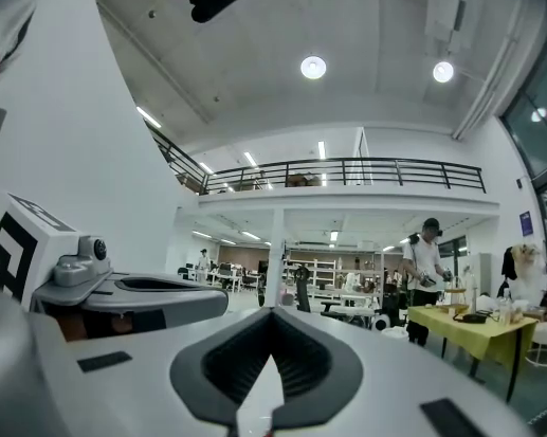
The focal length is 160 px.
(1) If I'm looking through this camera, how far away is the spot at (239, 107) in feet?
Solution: From the viewpoint of this photo, the spot at (239, 107) is 16.5 ft away.
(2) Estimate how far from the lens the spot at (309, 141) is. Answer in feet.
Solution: In this image, the depth of the spot at (309, 141) is roughly 19.3 ft.
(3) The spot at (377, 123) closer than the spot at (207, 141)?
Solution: Yep
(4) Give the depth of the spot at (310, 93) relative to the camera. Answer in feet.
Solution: The camera sees the spot at (310, 93) at a depth of 13.9 ft.
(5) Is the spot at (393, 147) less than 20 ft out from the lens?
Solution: Yep
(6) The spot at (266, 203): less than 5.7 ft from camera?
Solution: Nope
